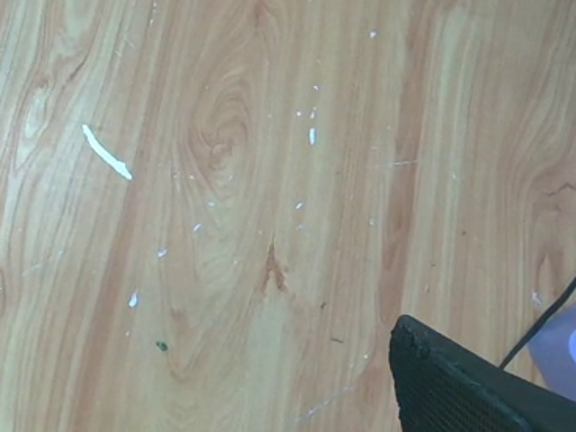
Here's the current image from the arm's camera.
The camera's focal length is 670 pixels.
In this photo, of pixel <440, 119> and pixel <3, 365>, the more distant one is pixel <440, 119>.
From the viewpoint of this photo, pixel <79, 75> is 32.0 centimeters away.
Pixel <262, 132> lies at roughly 34.7 centimeters from the camera.
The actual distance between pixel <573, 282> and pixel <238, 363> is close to 19.6 centimeters.
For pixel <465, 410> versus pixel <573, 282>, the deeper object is pixel <573, 282>.
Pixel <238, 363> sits 32.0 centimeters from the camera.
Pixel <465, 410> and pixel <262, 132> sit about 25.4 centimeters from each other.
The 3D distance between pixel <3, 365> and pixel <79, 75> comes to 14.1 centimeters.
